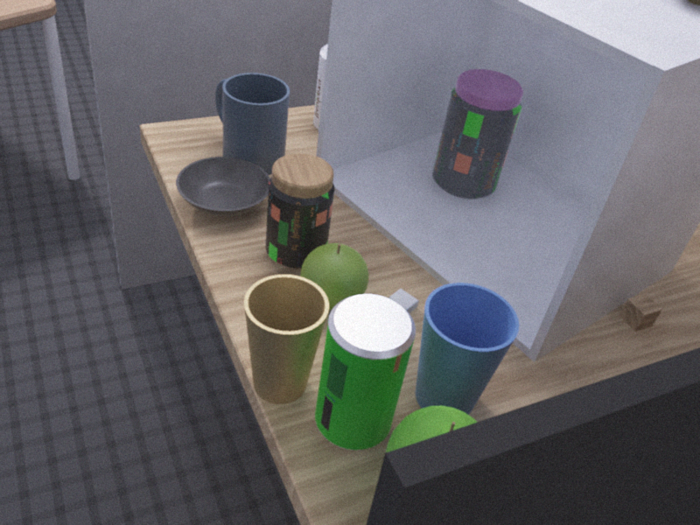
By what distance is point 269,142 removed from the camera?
827 mm

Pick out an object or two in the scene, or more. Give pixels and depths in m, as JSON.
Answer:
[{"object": "mug", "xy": [254, 122], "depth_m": 0.802}, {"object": "jar", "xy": [477, 133], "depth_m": 0.790}, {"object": "block", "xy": [640, 312], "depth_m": 0.713}, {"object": "cup", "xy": [455, 362], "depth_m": 0.546}]

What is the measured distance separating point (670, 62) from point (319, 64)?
500 millimetres

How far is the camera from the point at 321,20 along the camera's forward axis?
51.87 inches

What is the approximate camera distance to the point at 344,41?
75.5 centimetres

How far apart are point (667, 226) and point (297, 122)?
0.50 metres

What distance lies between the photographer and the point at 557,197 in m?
0.88

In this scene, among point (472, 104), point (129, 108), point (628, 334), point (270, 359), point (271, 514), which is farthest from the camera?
point (129, 108)

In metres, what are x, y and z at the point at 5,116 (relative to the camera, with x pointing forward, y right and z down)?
(1.996, -0.989, -0.418)

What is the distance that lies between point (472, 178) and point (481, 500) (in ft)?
1.68

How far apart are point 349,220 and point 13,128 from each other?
1525 millimetres

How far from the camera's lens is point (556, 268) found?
30.46 inches

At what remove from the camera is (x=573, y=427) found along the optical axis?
1.190ft

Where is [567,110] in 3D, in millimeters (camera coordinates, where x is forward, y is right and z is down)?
(846, 265, -185)

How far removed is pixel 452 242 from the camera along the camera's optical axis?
2.577 ft

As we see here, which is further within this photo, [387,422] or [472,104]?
[472,104]

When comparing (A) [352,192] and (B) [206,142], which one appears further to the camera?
(B) [206,142]

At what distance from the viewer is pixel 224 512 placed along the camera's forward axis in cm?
117.2
